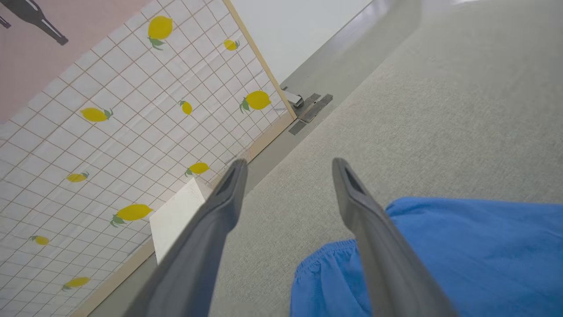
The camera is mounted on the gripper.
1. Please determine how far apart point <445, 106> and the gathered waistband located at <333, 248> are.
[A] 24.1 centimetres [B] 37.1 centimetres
A
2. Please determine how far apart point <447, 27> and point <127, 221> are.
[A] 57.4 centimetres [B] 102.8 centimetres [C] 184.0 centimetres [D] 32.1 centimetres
B
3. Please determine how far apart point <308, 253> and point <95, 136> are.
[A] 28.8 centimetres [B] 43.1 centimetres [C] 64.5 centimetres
C
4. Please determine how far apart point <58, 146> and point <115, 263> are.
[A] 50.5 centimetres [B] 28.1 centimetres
A
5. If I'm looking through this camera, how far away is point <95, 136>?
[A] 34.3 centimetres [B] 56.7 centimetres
B
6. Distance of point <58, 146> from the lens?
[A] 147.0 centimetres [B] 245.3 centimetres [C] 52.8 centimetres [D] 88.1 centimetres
C
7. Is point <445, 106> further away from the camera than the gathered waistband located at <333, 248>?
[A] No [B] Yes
B
